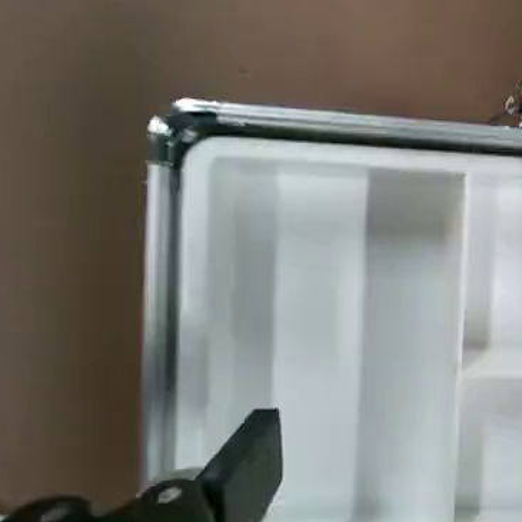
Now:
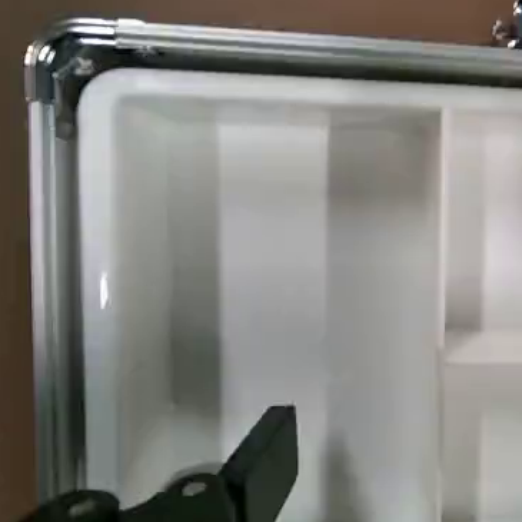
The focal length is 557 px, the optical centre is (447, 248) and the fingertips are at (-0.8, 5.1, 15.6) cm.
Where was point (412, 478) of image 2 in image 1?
[428, 473]
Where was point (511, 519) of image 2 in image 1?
[512, 510]
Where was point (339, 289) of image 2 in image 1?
[370, 308]
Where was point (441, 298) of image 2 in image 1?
[460, 322]
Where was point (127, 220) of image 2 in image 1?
[214, 255]
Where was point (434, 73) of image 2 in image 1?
[458, 145]
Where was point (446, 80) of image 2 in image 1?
[468, 150]
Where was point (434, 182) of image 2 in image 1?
[456, 227]
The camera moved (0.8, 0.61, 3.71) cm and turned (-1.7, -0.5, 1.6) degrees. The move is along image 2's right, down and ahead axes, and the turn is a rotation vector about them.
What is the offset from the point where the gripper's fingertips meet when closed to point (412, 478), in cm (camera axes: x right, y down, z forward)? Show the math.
In image 1: (428, 473)
Lens distortion: small
With the camera's turn undone = (428, 473) rotated by (1.7, 0.5, -1.6) degrees = (439, 454)
Shift in x = 439 − 412 = 27 px
Pixels from centre = 439 − 447 = -8 px
Depth = (focal length × move right − pixels from centre × move ahead) / shift = (557 × 0.8 − (-8) × 3.71) / 27 = (445.6 − (-29.68)) / 27 = 475.28 / 27 = 17.6 cm
Right of the camera = (x − centre x) × depth / focal length = (412 − 447) × 17.6 / 557 = -1.1 cm
Down from the camera = (y − centre y) × depth / focal length = (478 − 248) × 17.6 / 557 = 7.3 cm
Offset = (right, down, depth) − fingertips = (-1.1, 7.3, 17.6) − (-0.8, 5.1, 15.6) = (-0.3, 2.2, 2.0) cm
Between the fingers? no
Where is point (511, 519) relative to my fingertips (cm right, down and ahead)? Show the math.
In image 1: (512, 510)
Lens distortion: small
With the camera's turn undone = (512, 510) rotated by (1.7, 0.5, -1.6) degrees = (523, 488)
Shift in y = 488 − 519 = -31 px
Pixels from centre = 488 − 248 = 240 px
Depth = (focal length × move down − pixels from centre × move ahead) / shift = (557 × 0.61 − 240 × 3.71) / (-31) = (339.77 − 890.4) / (-31) = -550.63 / (-31) = 17.8 cm
Right of the camera = (x − centre x) × depth / focal length = (511 − 447) × 17.8 / 557 = 2.0 cm
Down from the camera = (y − centre y) × depth / focal length = (519 − 248) × 17.8 / 557 = 8.7 cm
Offset = (right, down, depth) − fingertips = (2.0, 8.7, 17.8) − (-0.8, 5.1, 15.6) = (2.8, 3.6, 2.2) cm
Between the fingers? no
